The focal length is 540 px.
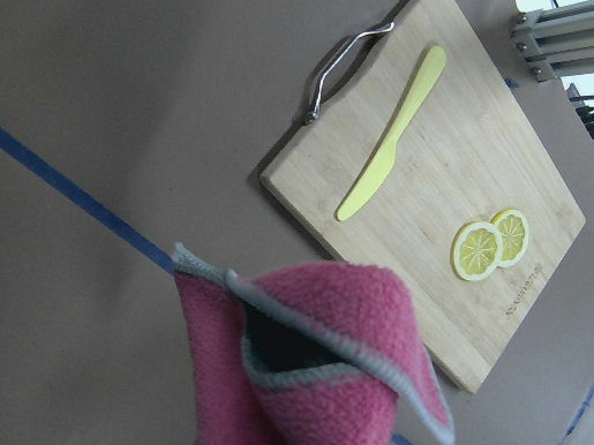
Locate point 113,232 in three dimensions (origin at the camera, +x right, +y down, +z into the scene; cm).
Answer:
(-12.4, 0.7, 36.6)

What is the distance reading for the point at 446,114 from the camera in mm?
477

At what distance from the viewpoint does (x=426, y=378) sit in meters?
0.154

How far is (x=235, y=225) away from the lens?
40.9cm

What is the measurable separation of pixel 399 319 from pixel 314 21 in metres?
0.328

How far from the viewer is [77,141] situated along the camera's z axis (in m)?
0.348

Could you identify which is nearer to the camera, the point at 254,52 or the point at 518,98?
the point at 254,52

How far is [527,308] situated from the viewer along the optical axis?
56.8 centimetres

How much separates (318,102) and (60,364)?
264 mm

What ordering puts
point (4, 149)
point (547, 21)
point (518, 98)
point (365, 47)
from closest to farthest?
point (4, 149) → point (365, 47) → point (547, 21) → point (518, 98)

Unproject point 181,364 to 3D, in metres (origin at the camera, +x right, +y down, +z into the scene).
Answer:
(-0.086, 0.106, 0.402)

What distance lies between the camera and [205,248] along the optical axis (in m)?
0.400

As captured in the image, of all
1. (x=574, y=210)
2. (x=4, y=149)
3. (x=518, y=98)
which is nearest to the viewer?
(x=4, y=149)

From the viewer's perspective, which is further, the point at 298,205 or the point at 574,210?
the point at 574,210

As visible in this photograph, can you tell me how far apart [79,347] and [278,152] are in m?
0.199

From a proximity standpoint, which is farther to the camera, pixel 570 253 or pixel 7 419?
pixel 570 253

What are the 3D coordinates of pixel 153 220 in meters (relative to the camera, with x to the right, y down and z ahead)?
(-0.100, -0.001, 0.378)

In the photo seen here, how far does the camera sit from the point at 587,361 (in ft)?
2.167

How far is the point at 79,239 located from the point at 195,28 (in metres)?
0.165

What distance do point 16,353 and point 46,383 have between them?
0.029 m

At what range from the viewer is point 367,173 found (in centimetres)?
44.0

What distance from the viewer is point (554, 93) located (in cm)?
56.6

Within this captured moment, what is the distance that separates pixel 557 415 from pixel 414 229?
13.88 inches
